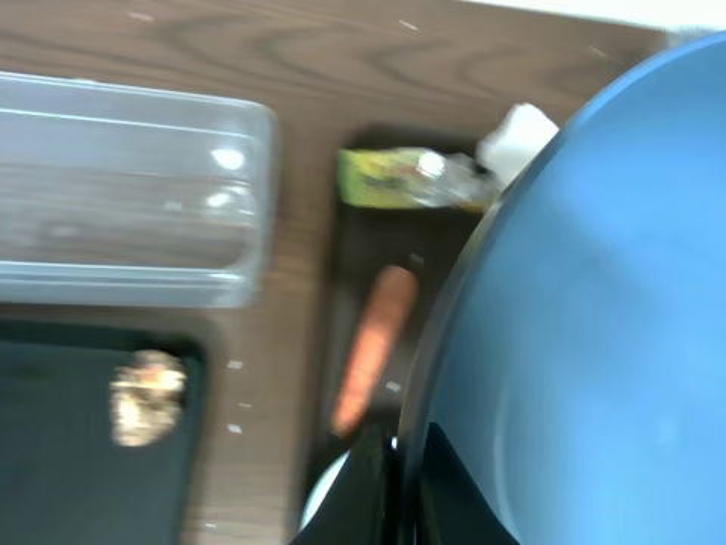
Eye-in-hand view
From the lens, the point at (x=201, y=127) is about 0.367 m away.
Measured point to point, the point at (x=286, y=391) and the point at (x=139, y=114) are 0.224 m apart.
Weighing the point at (x=62, y=28) against the point at (x=286, y=391) for camera distance, the nearer is the point at (x=286, y=391).
